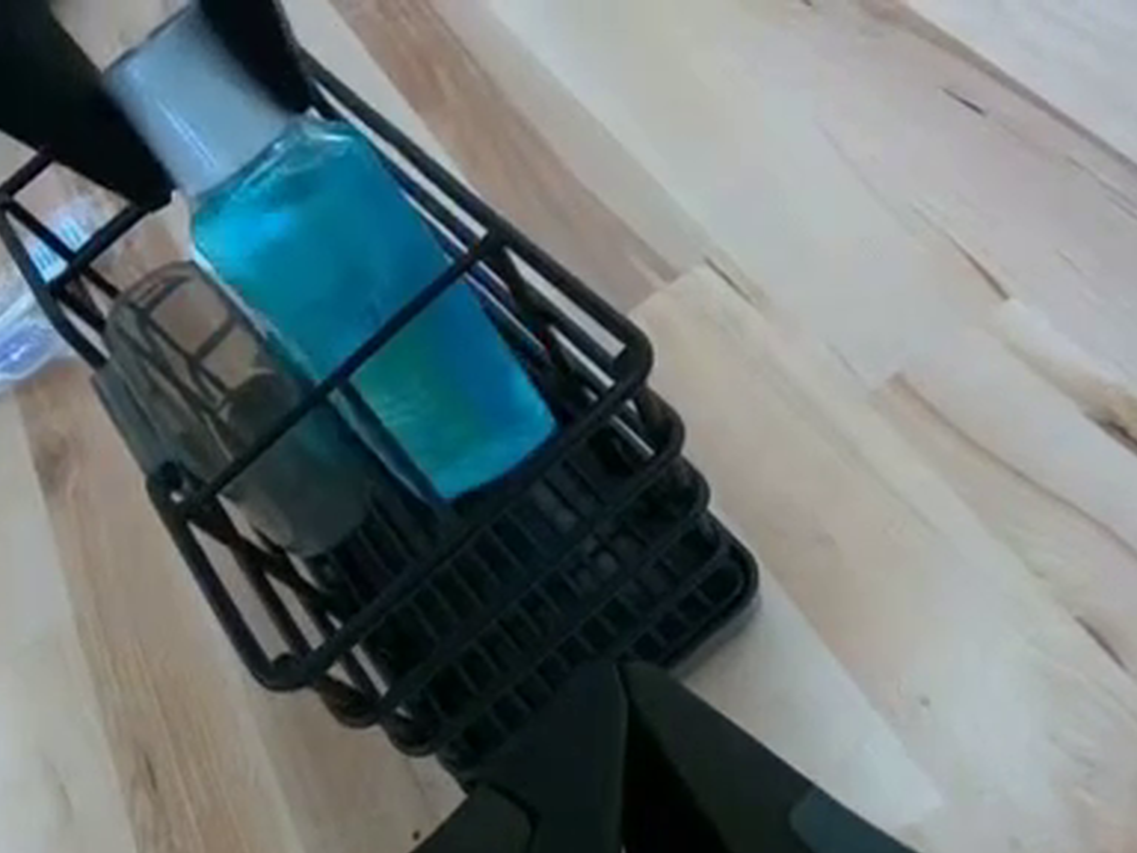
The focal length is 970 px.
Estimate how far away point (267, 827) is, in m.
0.241
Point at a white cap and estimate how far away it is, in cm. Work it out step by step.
Position in the image: (202, 108)
Endpoints: (145, 141), (240, 66)
Apparent span = √((240 - 145)² + (141 - 66)²) = 121 px
Real span ≈ 1.7 cm
Distance from the camera = focal length × real span / apparent span = 970 × 1.7 / 121 = 13.6 cm
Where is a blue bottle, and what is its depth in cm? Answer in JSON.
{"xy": [312, 238], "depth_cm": 14.8}
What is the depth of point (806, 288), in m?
0.250
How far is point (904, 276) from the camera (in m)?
0.242
